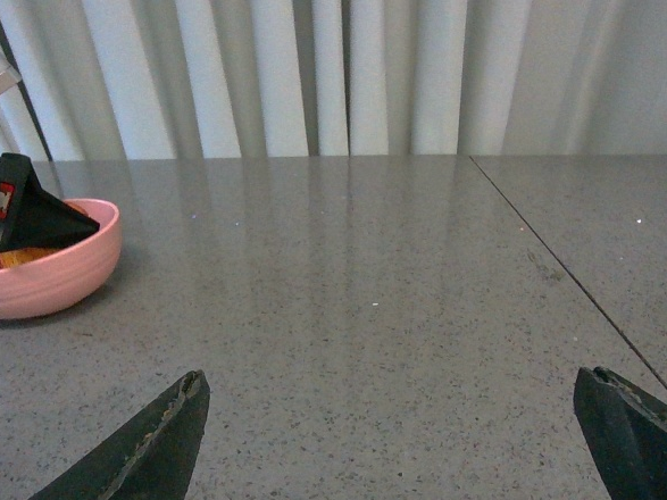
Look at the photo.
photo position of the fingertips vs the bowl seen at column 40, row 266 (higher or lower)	Lower.
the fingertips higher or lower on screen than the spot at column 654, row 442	Higher.
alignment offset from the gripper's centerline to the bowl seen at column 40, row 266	20 centimeters left, 7 centimeters down.
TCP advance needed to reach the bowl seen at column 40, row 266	17 centimeters.
